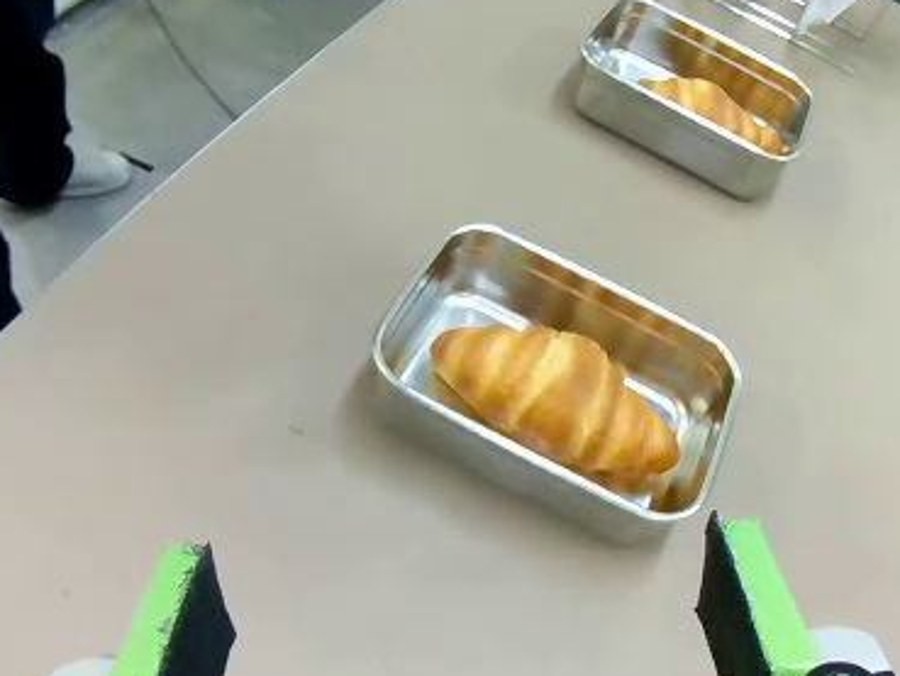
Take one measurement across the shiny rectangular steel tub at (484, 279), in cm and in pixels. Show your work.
Physical span ≈ 12.6 cm
Opposite edges: (506, 487), (608, 284)
Span in the image = √((608 - 506)² + (487 - 284)²) = 227 px
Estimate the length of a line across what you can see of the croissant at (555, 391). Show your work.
Physical span ≈ 14.3 cm
Opposite edges: (443, 335), (676, 452)
Span in the image = √((676 - 443)² + (452 - 335)²) = 261 px
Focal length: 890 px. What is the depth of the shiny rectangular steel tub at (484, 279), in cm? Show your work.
Depth = focal length × physical span / span in the image = 890 × 12.6 / 227 = 49.4 cm
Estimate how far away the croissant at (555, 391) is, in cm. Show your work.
Depth = focal length × physical span / span in the image = 890 × 14.3 / 261 = 48.8 cm
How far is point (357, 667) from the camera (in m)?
0.386
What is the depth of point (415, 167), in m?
0.595
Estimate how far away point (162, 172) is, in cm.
176.6
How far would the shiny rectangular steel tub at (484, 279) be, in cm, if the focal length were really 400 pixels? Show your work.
Depth = focal length × physical span / span in the image = 400 × 12.6 / 227 = 22.2 cm
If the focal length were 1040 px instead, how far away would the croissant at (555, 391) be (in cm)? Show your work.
Depth = focal length × physical span / span in the image = 1040 × 14.3 / 261 = 57.0 cm
